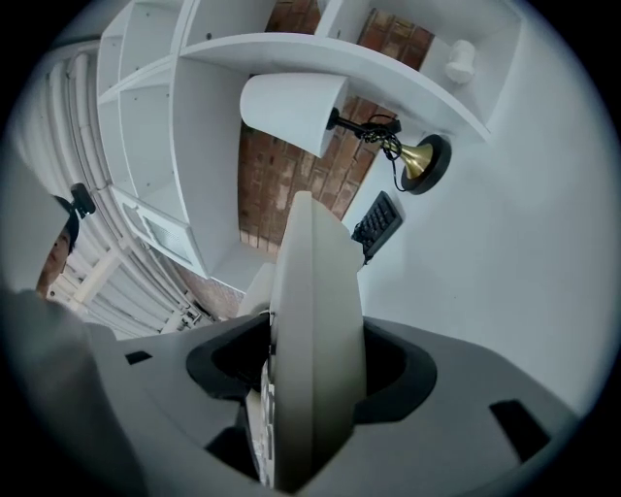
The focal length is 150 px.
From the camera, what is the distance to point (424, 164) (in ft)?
0.690

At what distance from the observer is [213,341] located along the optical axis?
49 mm

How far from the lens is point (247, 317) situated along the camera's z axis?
0.076m

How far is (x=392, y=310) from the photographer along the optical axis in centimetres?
22.5

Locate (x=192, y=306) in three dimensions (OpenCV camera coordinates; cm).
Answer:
(-225.3, 114.7, 221.6)

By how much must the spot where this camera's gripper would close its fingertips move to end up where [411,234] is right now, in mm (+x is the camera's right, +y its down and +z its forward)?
(197, -75, 139)

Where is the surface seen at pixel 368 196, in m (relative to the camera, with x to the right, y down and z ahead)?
(0.170, -0.148, 0.411)

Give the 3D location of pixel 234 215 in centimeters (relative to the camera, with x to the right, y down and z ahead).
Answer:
(-34.0, -13.2, 59.6)

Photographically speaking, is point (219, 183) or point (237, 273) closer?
point (219, 183)

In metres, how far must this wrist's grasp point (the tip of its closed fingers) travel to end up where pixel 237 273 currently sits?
0.602

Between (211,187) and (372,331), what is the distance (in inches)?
20.32

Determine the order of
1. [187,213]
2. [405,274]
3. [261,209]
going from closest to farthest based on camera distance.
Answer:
1. [405,274]
2. [187,213]
3. [261,209]

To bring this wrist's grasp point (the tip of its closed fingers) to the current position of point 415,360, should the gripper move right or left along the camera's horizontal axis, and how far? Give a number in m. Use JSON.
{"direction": "right", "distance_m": 0.045}

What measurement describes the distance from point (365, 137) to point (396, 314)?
0.326 meters

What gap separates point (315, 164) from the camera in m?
0.473

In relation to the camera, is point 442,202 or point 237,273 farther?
point 237,273

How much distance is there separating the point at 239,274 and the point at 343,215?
52.1 cm

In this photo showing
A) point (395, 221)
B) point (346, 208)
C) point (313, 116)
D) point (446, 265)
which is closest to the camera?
point (446, 265)

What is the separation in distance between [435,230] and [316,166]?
1.383 feet

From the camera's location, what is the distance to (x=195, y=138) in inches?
9.62

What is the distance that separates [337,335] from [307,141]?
277 millimetres

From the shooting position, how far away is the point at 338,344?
6.6 centimetres

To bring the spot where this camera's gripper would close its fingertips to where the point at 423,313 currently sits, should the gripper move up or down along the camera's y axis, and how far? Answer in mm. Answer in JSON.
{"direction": "down", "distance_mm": 39}

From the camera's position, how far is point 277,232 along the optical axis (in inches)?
28.75

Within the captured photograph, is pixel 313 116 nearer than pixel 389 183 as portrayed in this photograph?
Yes

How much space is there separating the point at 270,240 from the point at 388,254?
622mm

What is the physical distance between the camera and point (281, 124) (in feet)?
0.693
